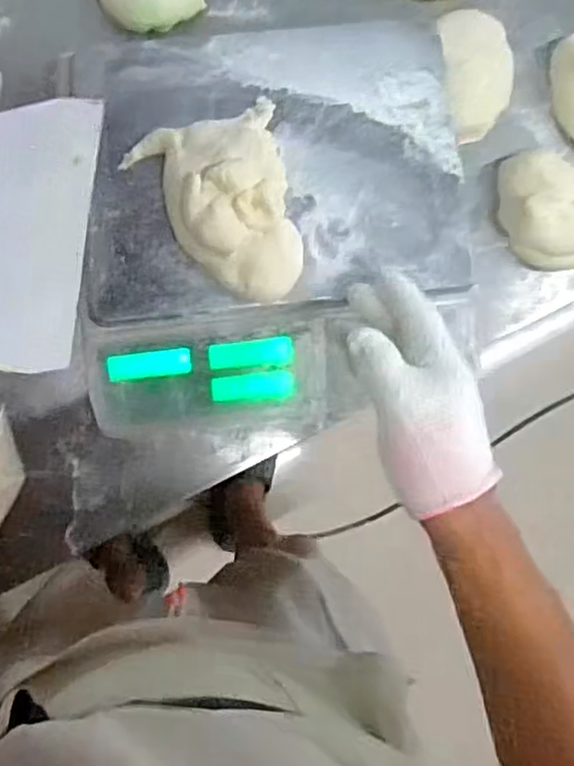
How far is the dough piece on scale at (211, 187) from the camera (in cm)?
50.8
